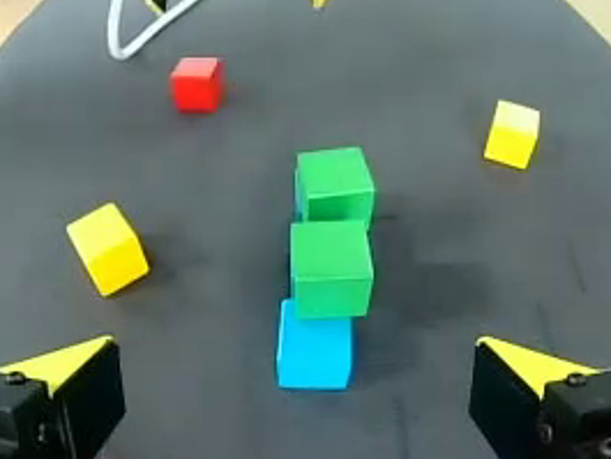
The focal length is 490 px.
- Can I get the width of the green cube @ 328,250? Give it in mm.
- Approx. 30 mm.
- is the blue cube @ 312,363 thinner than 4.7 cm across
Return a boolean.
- True
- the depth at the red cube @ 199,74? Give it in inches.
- Approx. 13.3 in.
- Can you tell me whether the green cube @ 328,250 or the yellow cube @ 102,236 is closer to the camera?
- The green cube.
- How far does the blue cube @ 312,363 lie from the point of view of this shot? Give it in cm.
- Approx. 18.7 cm.
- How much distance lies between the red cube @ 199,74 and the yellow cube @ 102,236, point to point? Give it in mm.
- Approx. 153 mm.
